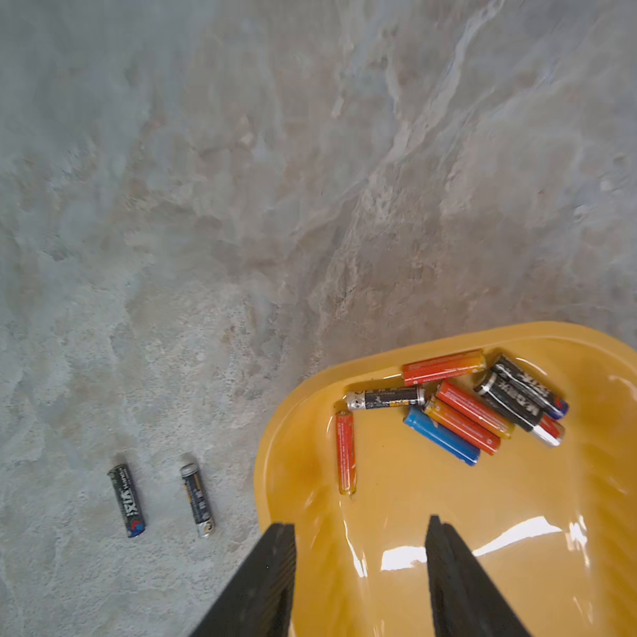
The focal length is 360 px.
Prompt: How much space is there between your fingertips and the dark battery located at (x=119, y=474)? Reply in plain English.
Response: 0.203 meters.

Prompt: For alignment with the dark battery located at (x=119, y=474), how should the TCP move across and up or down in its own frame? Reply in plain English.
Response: The sideways and vertical offset from the gripper's axis to the dark battery located at (x=119, y=474) is 0.153 meters to the left and 0.088 meters down.

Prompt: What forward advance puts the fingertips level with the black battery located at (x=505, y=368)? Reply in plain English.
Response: 0.091 meters.

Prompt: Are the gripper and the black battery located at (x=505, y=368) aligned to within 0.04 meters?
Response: No

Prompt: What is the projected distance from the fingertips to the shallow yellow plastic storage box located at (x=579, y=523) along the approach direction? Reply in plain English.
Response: 0.062 meters along the approach axis.

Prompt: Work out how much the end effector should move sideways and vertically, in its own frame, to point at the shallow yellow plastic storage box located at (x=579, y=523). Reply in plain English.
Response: You'd move 0.113 meters to the right and 0.081 meters down.

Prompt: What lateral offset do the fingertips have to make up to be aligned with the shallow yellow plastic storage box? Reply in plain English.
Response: Best guess: 0.113 meters to the right.

